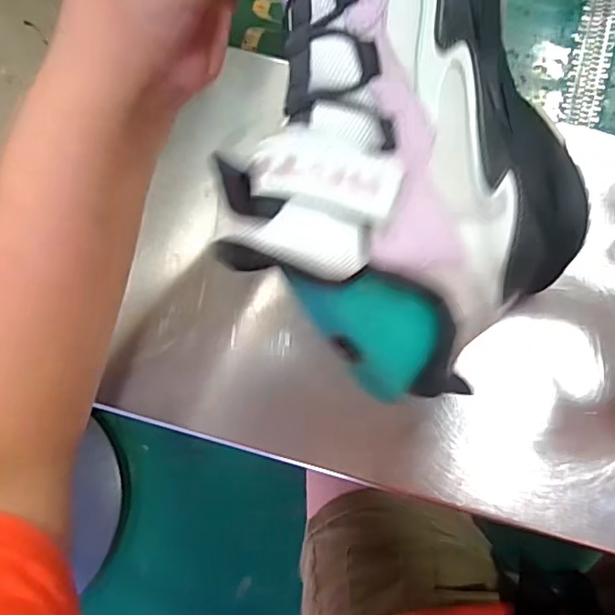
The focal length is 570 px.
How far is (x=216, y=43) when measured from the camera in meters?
0.255

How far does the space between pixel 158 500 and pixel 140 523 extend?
0.048 m

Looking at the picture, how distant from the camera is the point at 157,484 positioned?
1.134 m

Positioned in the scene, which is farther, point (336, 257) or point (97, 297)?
point (97, 297)

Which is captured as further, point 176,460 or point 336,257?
point 176,460

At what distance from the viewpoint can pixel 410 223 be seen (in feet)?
0.664

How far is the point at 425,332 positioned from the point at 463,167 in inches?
2.66

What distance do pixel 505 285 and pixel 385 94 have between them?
0.097 m

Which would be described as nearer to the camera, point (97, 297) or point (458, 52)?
point (458, 52)

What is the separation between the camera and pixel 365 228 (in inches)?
7.75

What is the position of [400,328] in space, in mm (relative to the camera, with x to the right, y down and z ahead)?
(39, 8, 226)

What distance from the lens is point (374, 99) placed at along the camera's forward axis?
0.195m

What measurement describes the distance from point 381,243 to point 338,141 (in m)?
0.038

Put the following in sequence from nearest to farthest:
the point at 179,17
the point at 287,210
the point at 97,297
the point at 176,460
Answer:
the point at 287,210
the point at 179,17
the point at 97,297
the point at 176,460

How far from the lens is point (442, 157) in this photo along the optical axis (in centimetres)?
20.3

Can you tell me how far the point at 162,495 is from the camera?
3.703ft

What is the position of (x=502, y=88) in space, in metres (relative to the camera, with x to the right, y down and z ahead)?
(0.083, -0.093, 0.227)

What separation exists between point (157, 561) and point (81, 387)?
3.069ft

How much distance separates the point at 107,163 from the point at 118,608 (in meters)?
1.047

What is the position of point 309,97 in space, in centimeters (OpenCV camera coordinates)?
(0.3, -7.4, 20.1)

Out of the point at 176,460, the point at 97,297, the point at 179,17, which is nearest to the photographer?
the point at 179,17

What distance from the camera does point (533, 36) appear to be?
364 millimetres

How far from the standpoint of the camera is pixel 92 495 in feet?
3.541
